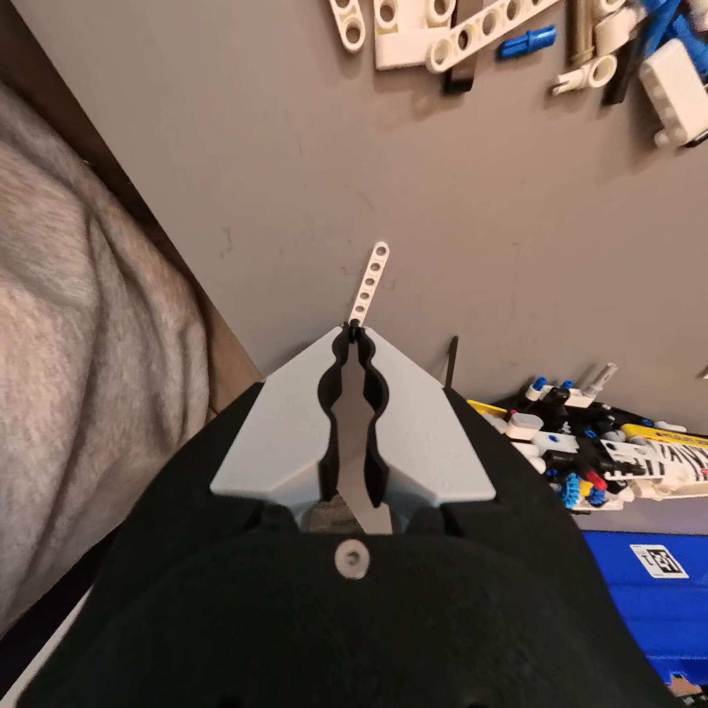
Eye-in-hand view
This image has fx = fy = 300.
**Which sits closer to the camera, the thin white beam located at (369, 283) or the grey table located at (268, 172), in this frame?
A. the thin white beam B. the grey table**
B

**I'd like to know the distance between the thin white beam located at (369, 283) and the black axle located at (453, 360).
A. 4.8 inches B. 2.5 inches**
B

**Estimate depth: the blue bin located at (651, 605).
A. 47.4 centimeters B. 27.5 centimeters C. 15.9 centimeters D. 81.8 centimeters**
B

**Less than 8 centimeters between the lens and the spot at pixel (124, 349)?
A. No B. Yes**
A

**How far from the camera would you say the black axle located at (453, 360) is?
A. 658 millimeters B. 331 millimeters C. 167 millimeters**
C

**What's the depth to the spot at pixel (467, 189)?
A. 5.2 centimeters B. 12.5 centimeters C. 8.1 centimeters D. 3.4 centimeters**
B

